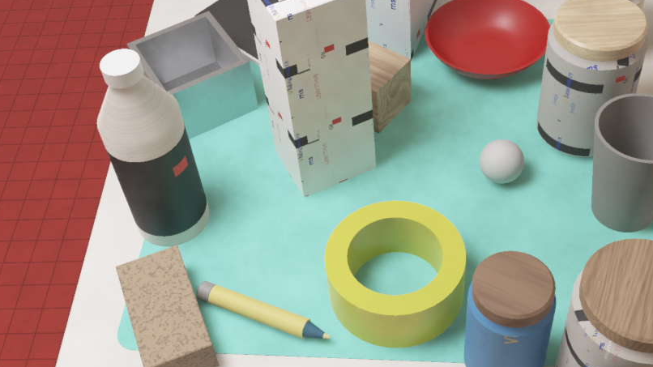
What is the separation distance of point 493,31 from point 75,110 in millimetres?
1433

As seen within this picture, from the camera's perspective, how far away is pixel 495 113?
2.789 feet

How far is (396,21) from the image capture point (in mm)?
875

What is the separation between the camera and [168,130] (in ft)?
2.249

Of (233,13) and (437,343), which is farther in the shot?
(233,13)

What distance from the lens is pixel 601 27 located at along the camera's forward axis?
0.720 meters

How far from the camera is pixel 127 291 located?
0.707m

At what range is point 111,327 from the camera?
28.61 inches

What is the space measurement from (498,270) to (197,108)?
36.6cm

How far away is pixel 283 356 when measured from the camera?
0.695 meters

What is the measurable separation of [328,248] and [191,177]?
135 mm

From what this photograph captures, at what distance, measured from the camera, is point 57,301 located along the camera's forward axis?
5.764 feet

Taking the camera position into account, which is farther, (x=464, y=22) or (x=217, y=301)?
(x=464, y=22)

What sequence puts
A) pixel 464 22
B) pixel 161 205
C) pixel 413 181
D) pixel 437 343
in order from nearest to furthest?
pixel 437 343, pixel 161 205, pixel 413 181, pixel 464 22

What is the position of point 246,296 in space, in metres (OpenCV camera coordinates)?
(-0.066, 0.093, 0.719)

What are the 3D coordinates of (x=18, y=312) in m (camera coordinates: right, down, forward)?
(-0.613, 0.256, 1.748)

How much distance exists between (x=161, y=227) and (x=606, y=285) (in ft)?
1.248
